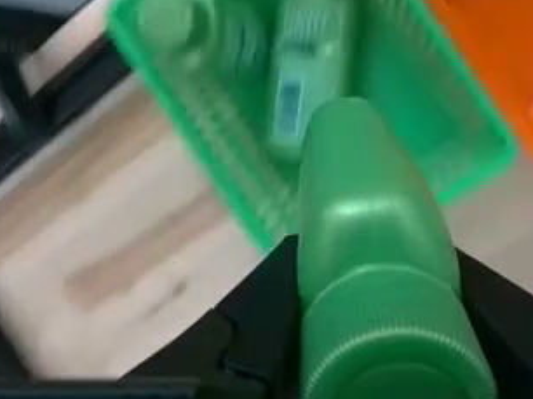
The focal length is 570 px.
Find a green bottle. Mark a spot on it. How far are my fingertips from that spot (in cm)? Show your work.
Where the fingertips would meet: at (368, 275), depth: about 11.0 cm
Green bottle: at (399, 391), depth: about 6.2 cm
Ahead = object depth - fingertip depth = 6.2 - 11.0 = -4.8 cm
Right of the fingertips: about -0.1 cm
Down from the fingertips: about 0.5 cm
Straight-line distance = sqrt(ahead^2 + right^2 + down^2) = sqrt((-4.8)^2 + (-0.1)^2 + 0.5^2) = 4.8 cm
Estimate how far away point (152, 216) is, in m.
0.317
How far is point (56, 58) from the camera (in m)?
0.313
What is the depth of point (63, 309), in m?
0.337
